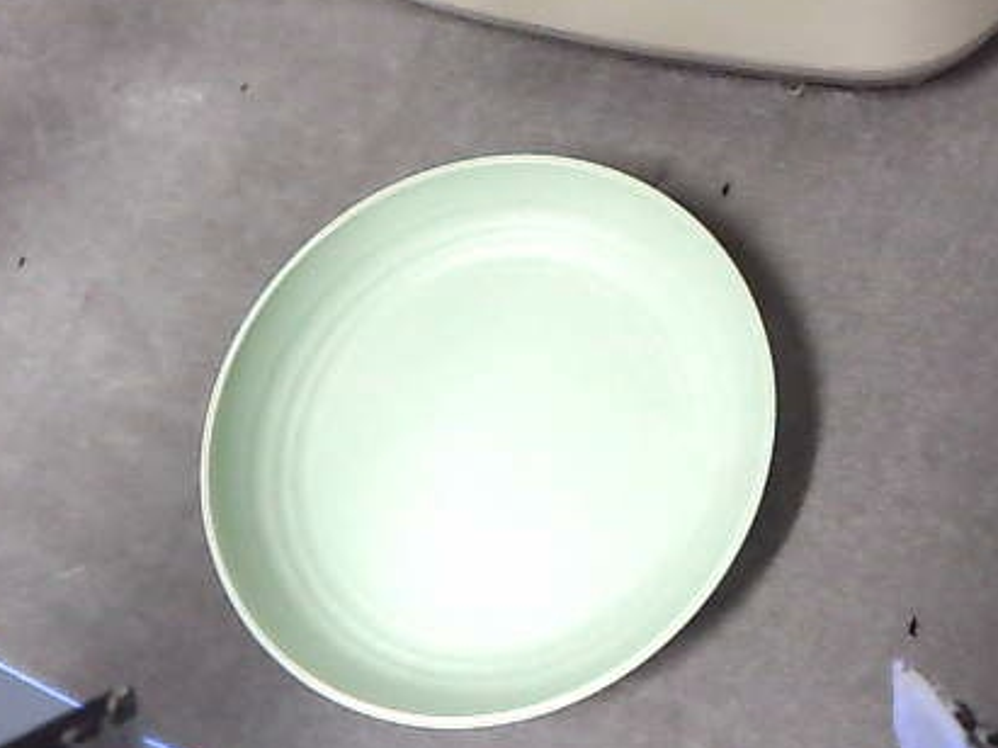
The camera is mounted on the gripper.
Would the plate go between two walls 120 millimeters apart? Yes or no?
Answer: no
